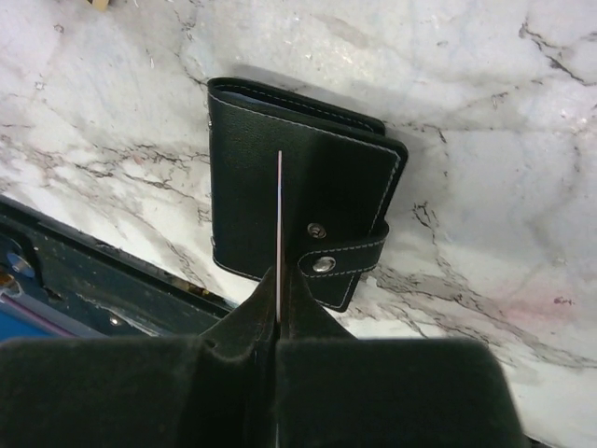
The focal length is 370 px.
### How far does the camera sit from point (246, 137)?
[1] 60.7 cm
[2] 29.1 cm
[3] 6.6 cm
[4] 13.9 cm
[4]

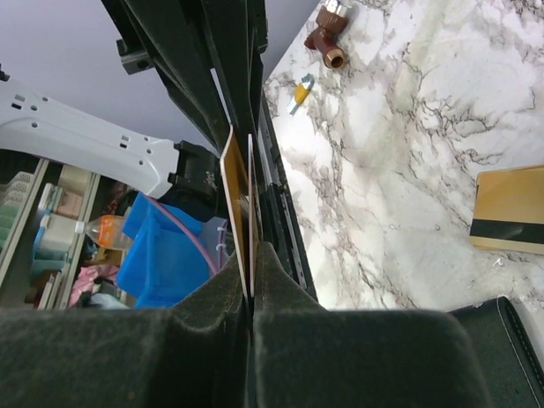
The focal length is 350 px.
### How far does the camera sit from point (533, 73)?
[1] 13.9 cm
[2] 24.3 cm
[2]

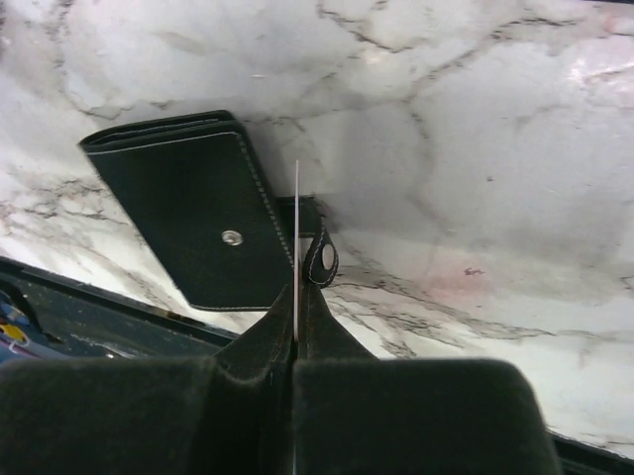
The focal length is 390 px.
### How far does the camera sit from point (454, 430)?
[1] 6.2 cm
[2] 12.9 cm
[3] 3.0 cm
[3]

